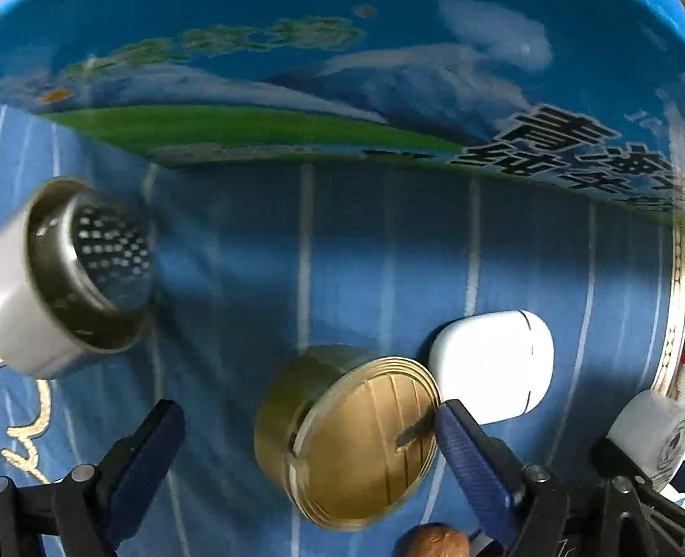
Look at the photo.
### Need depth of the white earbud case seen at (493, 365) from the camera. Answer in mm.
Roughly 119 mm.

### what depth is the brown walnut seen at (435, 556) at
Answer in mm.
About 125 mm from the camera.

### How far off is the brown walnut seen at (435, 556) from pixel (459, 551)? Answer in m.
That's roughly 0.014 m.

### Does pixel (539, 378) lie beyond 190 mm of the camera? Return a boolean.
false

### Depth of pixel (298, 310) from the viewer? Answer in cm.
11.7 cm, roughly.

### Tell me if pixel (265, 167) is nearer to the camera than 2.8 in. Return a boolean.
false

